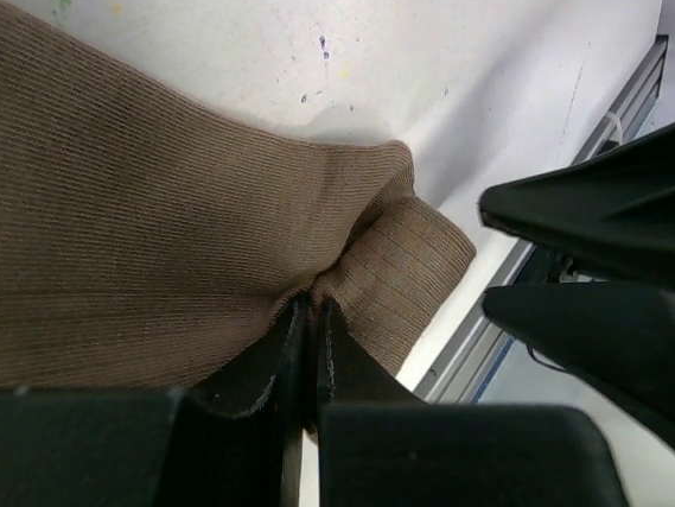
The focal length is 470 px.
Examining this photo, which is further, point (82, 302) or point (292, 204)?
point (292, 204)

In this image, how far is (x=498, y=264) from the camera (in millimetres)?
298

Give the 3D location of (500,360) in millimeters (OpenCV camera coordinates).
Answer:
(118, 78, 339)

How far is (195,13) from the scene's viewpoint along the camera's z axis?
0.102 meters

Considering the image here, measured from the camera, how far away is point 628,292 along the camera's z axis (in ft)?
0.540

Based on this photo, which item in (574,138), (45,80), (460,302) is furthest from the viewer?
(574,138)

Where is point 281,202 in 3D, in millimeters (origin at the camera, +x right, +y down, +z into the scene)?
(-16, -14, 129)

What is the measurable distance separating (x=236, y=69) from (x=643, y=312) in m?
0.151

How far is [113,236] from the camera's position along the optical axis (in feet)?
0.322

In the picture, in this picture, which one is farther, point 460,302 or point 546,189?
point 460,302

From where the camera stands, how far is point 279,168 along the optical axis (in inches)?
4.94

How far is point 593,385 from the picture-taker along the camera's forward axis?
5.77 inches

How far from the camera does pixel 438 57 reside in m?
0.179

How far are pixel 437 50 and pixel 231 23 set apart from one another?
0.314 feet

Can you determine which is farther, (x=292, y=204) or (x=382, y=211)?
(x=382, y=211)

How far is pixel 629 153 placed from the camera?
0.440 ft

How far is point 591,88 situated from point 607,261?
0.287m

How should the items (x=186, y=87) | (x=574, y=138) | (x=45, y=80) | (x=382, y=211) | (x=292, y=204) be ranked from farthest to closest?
(x=574, y=138) > (x=382, y=211) > (x=292, y=204) > (x=186, y=87) > (x=45, y=80)

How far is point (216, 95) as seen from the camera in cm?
11.1

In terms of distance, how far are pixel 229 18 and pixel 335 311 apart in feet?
0.256

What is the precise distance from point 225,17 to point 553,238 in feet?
0.332

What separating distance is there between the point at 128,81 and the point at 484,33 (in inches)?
6.49

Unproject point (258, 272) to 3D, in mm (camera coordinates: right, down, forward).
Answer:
(-22, 5, 130)
